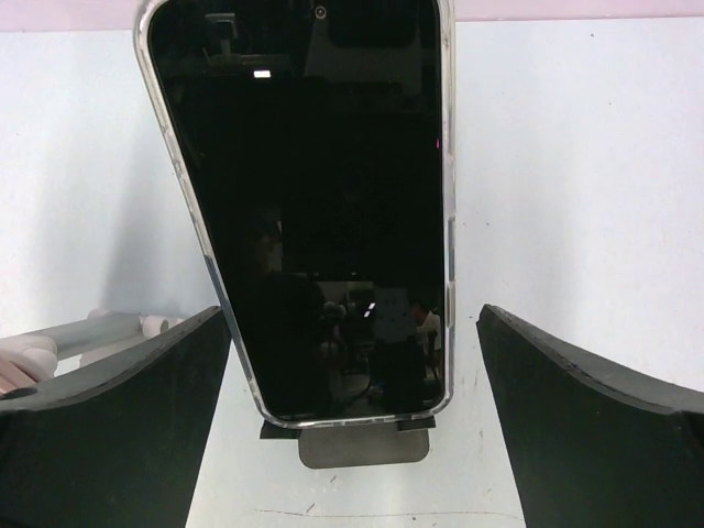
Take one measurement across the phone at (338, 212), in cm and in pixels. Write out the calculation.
Real size: about 7.5 cm
Opposite edges: (192, 214), (453, 212)
Size in the image = sqrt((453 - 192)^2 + (214 - 212)^2) = 261 px
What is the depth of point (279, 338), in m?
0.15
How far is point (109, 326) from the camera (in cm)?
21.6
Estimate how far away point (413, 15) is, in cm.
9.6
